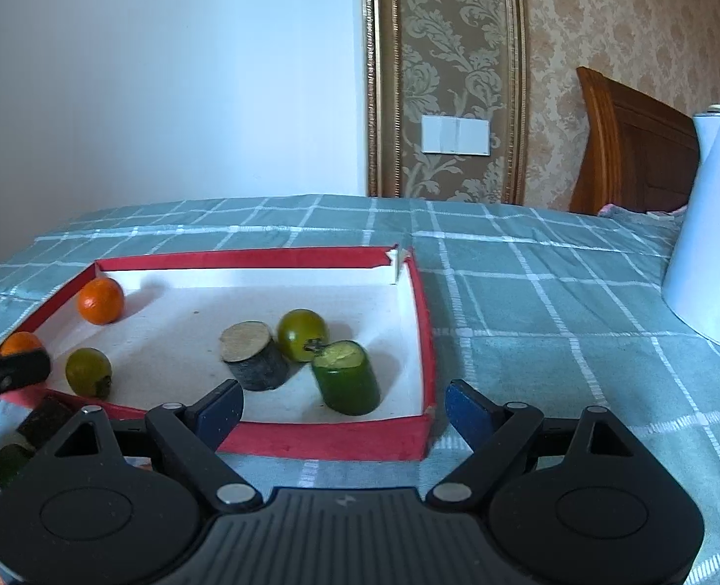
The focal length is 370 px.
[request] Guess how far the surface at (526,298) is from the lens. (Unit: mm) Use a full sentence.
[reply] The surface at (526,298) appears at a camera distance of 311 millimeters.
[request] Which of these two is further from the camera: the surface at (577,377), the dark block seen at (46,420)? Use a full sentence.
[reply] From the camera's viewpoint, the farther of the surface at (577,377) and the dark block seen at (46,420) is the surface at (577,377).
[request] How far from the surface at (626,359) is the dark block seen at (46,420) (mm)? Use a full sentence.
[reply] Going straight from the dark block seen at (46,420) to the surface at (626,359) covers 387 millimeters.
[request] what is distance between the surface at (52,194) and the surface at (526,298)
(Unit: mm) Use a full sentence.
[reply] The segment joining the surface at (52,194) and the surface at (526,298) has a length of 1104 millimeters.
